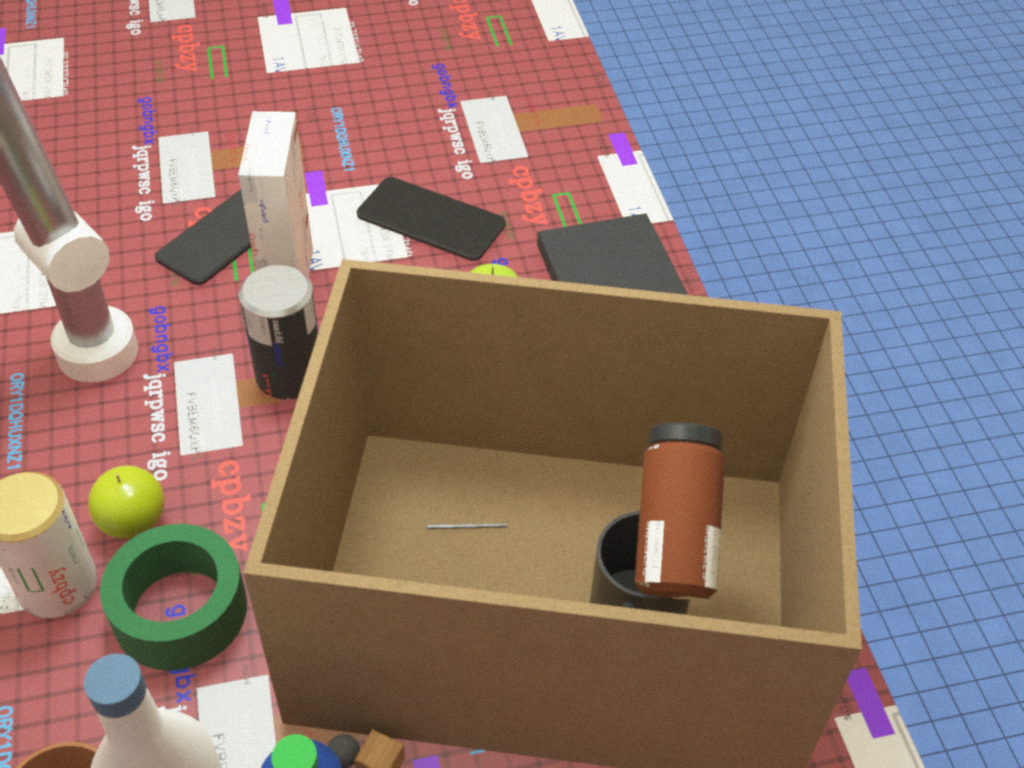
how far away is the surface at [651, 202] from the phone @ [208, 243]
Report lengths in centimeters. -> 49 cm
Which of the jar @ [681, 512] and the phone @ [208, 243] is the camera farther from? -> The phone
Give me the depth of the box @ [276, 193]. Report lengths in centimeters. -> 116 cm
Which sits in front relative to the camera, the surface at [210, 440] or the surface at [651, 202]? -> The surface at [210, 440]
